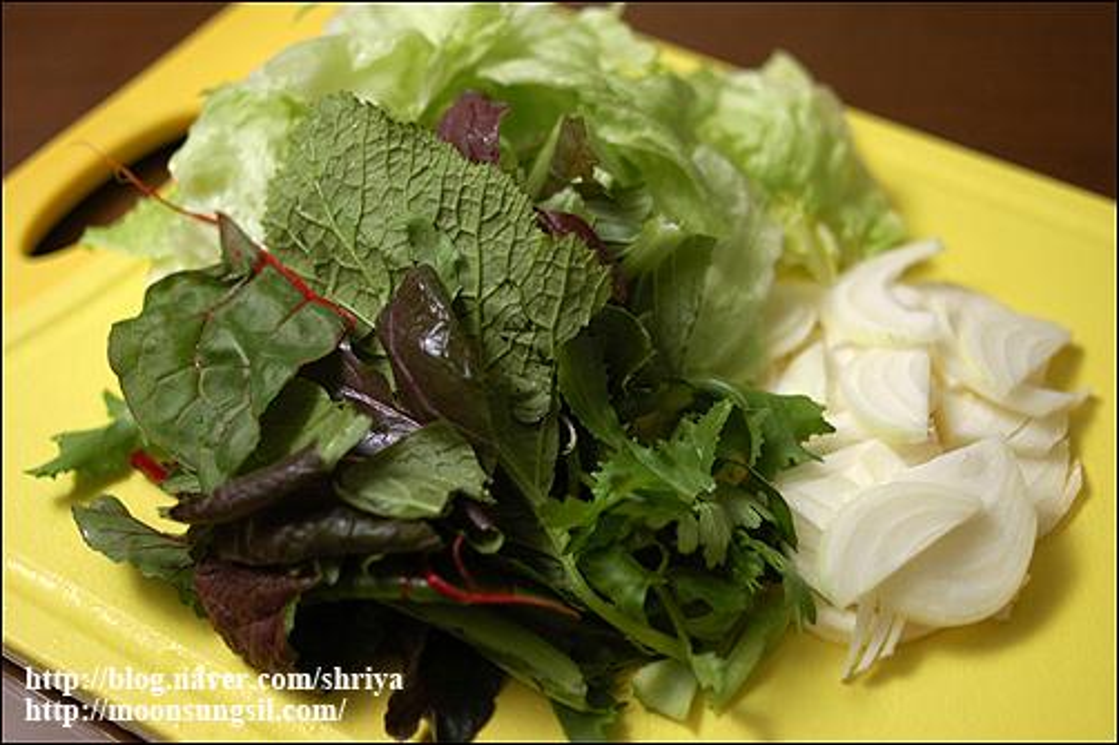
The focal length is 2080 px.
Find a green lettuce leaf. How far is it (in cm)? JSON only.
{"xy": [799, 163], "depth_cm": 64.4}
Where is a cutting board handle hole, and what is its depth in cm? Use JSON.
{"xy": [105, 201], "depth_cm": 69.2}
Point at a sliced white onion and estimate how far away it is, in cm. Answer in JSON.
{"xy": [972, 545], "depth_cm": 54.9}
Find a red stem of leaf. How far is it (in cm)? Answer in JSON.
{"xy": [215, 221], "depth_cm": 59.5}
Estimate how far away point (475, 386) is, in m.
0.511
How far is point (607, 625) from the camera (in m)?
0.536
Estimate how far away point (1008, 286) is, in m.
0.653
